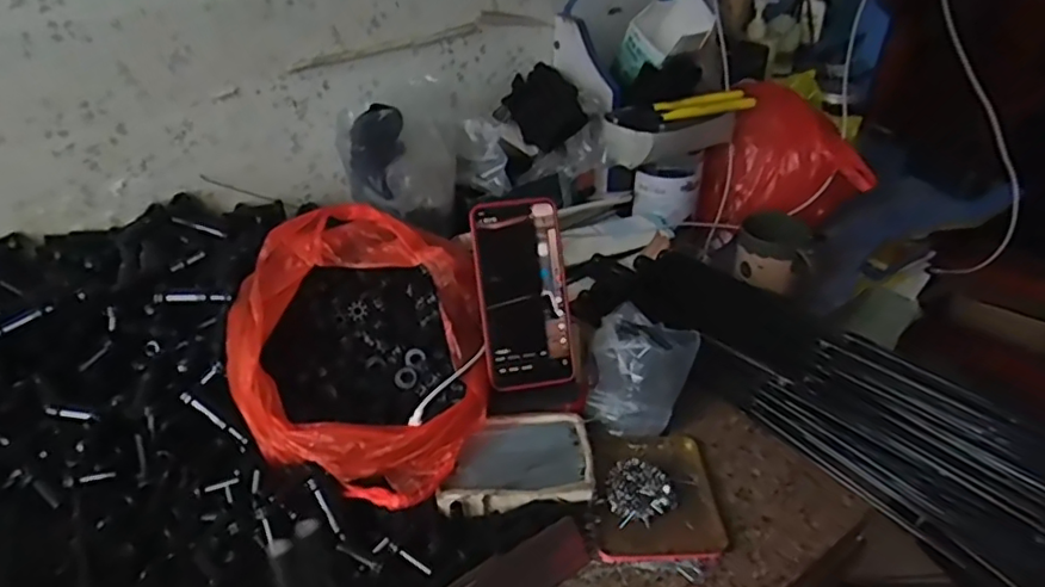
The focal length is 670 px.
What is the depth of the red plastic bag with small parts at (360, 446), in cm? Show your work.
Edges: (362, 203), (362, 500)
Real size across the line of sight ≈ 25.8 cm
Apparent size = 500 − 203 = 297 px
Distance = focal length × real size ÷ apparent size = 670 × 25.8 ÷ 297 = 58.2 cm
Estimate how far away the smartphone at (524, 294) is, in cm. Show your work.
Edges: (509, 200), (536, 387)
Real size across the line of sight ≈ 16.6 cm
Apparent size = √((536 − 509)² + (387 − 200)²) = 189 px
Distance = focal length × real size ÷ apparent size = 670 × 16.6 ÷ 189 = 58.8 cm
